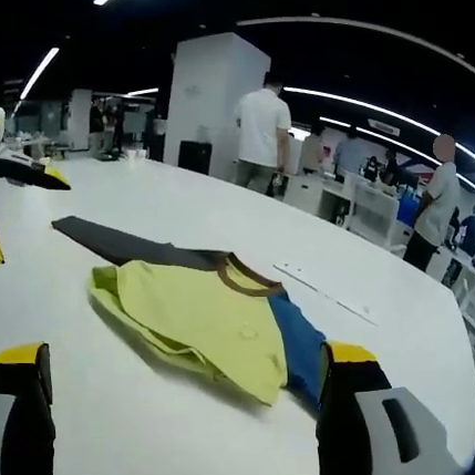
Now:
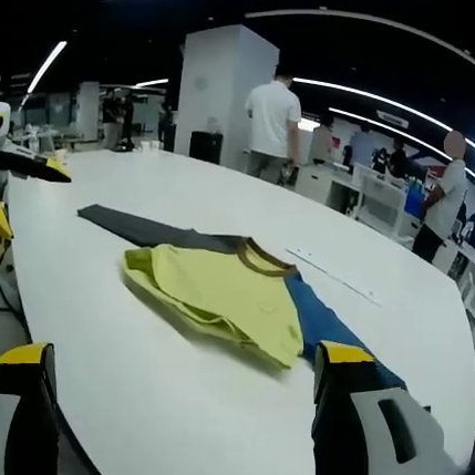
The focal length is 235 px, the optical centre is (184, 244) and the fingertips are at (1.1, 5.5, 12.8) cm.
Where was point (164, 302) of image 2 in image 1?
[128, 328]
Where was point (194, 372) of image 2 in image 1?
[159, 408]
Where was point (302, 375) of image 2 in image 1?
[285, 411]
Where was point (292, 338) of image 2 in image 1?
[275, 368]
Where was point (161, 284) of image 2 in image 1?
[126, 306]
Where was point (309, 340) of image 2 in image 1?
[294, 370]
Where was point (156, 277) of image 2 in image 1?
[122, 298]
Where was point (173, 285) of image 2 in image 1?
[139, 308]
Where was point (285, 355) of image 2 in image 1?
[264, 390]
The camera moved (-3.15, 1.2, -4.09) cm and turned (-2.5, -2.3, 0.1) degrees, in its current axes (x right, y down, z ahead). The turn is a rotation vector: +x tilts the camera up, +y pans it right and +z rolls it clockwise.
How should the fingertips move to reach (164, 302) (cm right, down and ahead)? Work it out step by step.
Same point in image 1: (128, 328)
Lens distortion: too large to triangulate
Depth by eye ≈ 34.0 cm
Right of the camera ≈ -3.0 cm
Down from the camera ≈ 8.7 cm
From the fingertips = (right, down, depth) - fingertips = (-3.0, 8.7, 34.0) - (1.1, 5.5, 12.8) = (-4.1, 3.2, 21.2) cm
Between the fingers? no
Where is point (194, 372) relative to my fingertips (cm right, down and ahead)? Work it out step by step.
Same point in image 1: (159, 408)
Lens distortion: too large to triangulate
Depth by eye ≈ 26.2 cm
Right of the camera ≈ 1.2 cm
Down from the camera ≈ 16.0 cm
From the fingertips = (right, down, depth) - fingertips = (1.2, 16.0, 26.2) - (1.1, 5.5, 12.8) = (0.1, 10.5, 13.4) cm
Between the fingers? no
